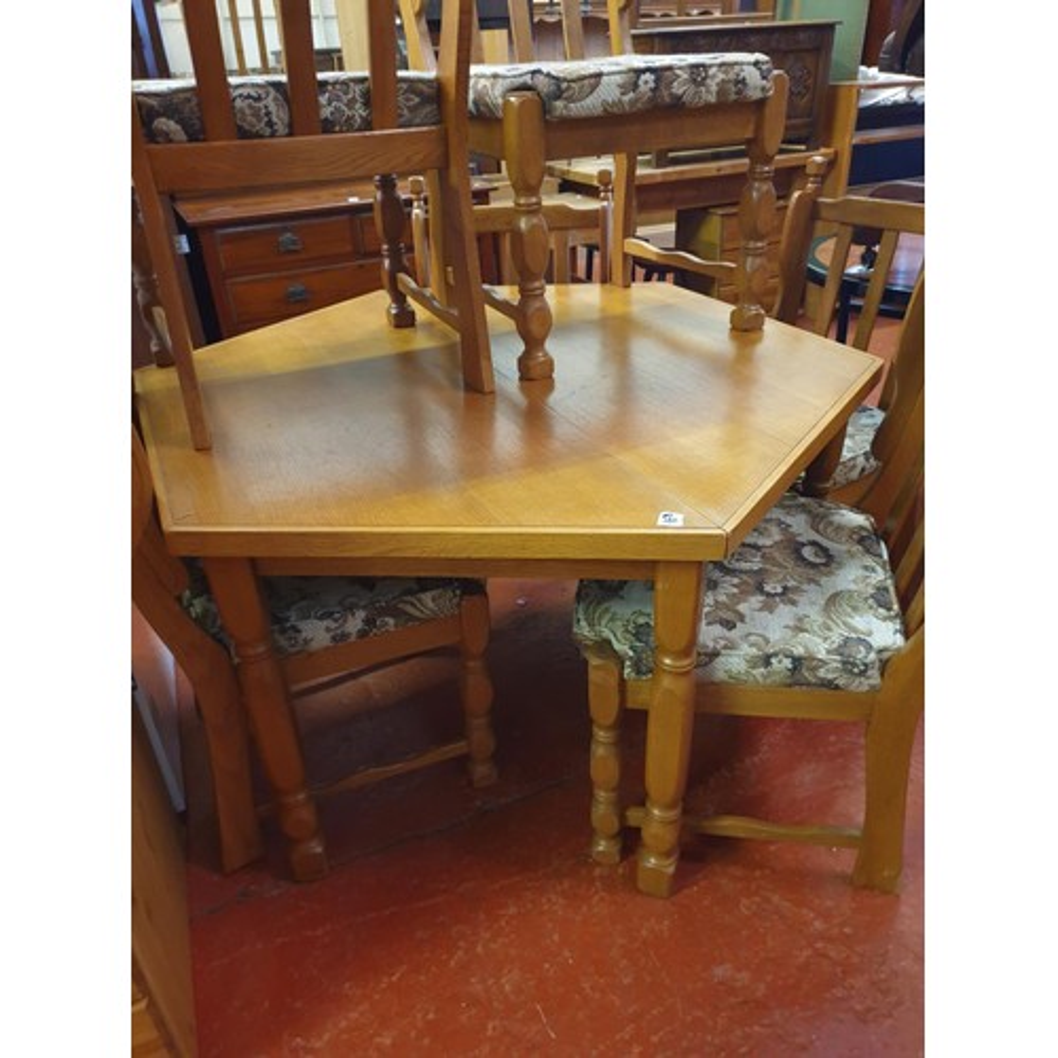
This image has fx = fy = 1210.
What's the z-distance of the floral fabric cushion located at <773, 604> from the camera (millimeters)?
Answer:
It's roughly 1857 mm from the lens.
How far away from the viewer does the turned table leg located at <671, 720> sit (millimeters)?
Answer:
Somewhere near 1775 mm.
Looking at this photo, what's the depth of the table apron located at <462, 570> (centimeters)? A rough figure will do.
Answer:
171 cm, roughly.
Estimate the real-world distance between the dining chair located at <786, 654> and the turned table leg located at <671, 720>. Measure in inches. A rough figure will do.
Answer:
Straight line: 8 in.
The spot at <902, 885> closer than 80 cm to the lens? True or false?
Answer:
false
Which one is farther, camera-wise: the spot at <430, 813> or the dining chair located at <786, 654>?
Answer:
The spot at <430, 813>.
